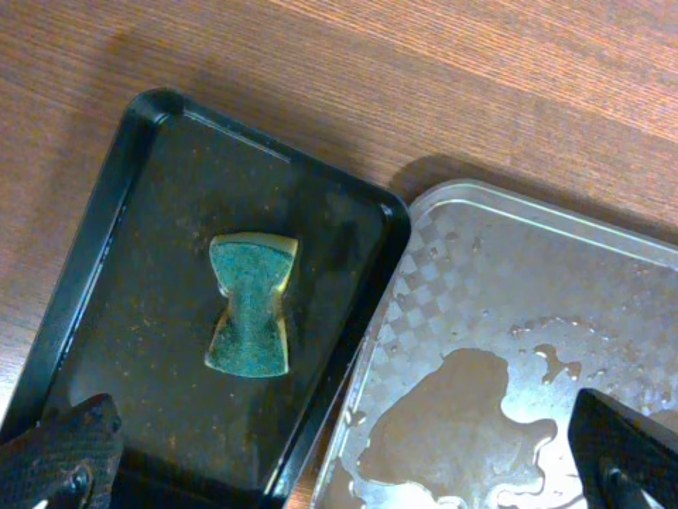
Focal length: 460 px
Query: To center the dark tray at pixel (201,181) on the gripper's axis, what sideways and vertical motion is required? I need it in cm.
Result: left: 10.2 centimeters, down: 2.0 centimeters
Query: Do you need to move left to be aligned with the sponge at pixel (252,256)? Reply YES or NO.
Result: YES
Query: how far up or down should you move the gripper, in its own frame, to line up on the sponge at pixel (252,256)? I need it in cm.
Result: down: 5.6 centimeters
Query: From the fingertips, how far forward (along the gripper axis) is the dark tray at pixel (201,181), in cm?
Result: approximately 23.2 centimeters
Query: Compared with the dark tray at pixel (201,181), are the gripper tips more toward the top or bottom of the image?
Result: bottom
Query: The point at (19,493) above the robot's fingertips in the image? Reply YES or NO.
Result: NO
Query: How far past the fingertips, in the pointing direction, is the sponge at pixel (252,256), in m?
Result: approximately 0.189 meters
